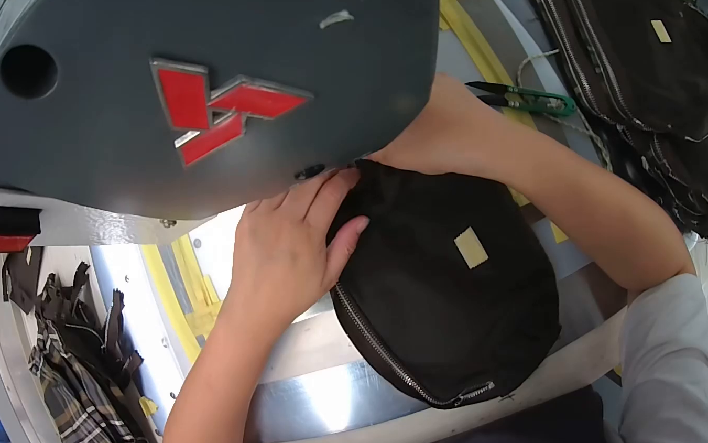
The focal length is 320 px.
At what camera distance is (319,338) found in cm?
27.3

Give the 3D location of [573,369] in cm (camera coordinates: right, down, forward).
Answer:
(22.5, 14.9, 24.6)

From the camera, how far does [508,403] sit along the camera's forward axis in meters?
0.255

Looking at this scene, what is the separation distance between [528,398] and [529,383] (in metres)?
0.018

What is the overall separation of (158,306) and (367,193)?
9.97 inches

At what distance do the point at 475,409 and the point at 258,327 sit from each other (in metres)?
0.219

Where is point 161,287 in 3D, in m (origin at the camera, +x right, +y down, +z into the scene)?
(-0.204, 0.071, 0.295)

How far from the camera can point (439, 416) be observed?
0.260 metres

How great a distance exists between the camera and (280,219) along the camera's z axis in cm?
22.1

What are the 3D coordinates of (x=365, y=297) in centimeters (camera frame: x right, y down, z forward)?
(1.0, 6.2, 26.1)

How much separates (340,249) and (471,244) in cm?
10.6

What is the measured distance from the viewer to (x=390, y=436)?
10.46 inches

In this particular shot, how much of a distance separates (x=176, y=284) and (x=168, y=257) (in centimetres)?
2.9

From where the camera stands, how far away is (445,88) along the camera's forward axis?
0.622 ft

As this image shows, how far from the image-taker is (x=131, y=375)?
0.988 ft

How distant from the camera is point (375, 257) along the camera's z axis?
261 mm

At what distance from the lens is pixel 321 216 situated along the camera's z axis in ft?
0.736
